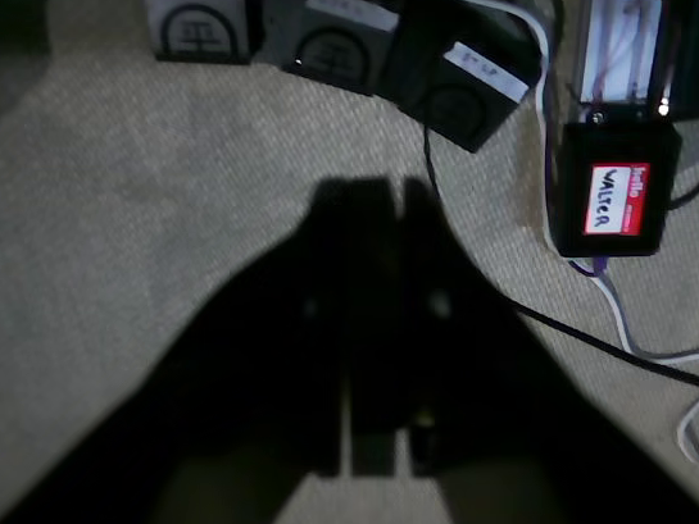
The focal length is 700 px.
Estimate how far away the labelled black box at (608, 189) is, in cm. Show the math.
True size ≈ 11.0 cm
Edges: (555, 189), (672, 189)
Size in pixels = 672 − 555 = 117 px
Distance from the camera = focal length × true size / size in pixels = 700 × 11.0 / 117 = 65.8 cm
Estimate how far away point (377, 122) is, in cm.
75.0
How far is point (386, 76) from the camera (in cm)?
69.7
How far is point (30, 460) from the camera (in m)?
1.050
